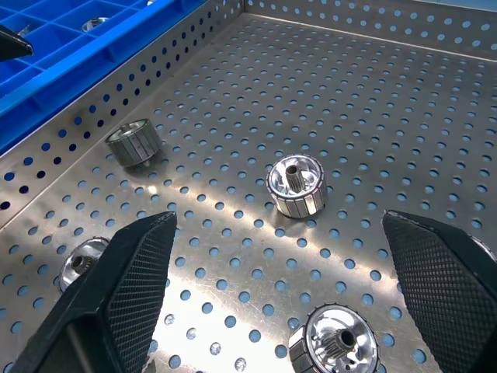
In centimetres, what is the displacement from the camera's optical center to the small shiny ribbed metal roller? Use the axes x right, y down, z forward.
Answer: -8.3, -3.4, 23.6
